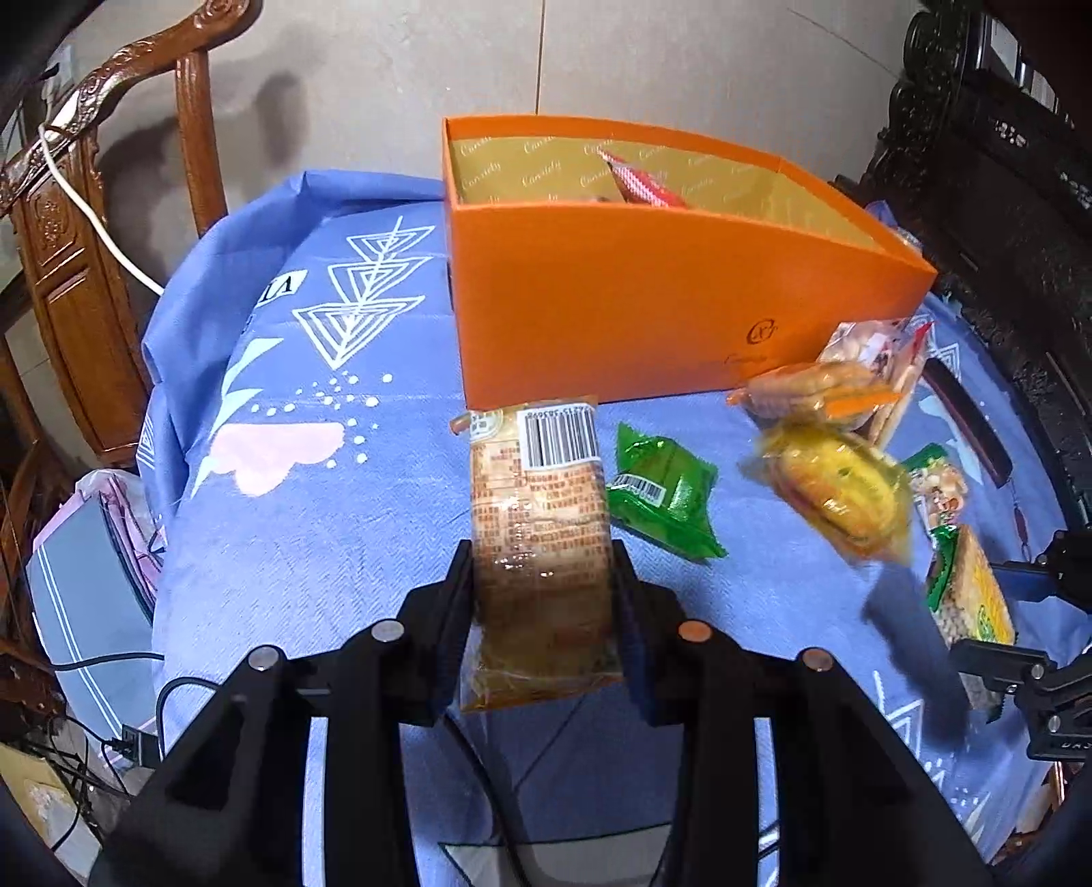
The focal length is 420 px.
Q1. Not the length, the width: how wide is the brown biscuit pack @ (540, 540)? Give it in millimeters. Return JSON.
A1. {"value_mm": 37}

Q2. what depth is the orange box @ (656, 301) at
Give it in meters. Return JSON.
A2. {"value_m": 0.173}

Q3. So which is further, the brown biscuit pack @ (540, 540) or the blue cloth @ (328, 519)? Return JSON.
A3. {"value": "blue cloth"}

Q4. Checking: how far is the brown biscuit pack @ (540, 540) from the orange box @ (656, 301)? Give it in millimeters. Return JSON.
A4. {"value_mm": 121}

